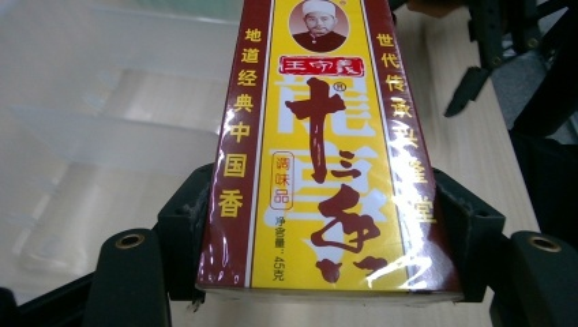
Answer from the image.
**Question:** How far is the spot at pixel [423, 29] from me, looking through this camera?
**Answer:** The depth is 32.0 centimeters.

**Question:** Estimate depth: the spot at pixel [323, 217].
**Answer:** It's 7.3 centimeters away.

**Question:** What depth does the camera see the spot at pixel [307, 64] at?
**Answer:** It's roughly 9.7 centimeters from the lens.

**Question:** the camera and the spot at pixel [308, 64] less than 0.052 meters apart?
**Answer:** no

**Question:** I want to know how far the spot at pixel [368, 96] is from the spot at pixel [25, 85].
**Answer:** ~22.0 centimeters

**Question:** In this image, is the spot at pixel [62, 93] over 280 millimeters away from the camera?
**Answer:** no

